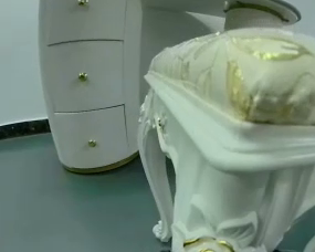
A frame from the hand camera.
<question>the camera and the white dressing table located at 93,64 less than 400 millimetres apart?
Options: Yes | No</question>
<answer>No</answer>
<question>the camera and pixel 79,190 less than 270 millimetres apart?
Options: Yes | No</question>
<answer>No</answer>
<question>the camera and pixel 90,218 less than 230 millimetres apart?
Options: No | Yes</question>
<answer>No</answer>
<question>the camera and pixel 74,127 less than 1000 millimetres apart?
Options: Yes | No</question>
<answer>Yes</answer>
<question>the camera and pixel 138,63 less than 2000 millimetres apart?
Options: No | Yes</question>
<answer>Yes</answer>
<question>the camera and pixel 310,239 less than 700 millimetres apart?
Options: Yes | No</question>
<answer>Yes</answer>
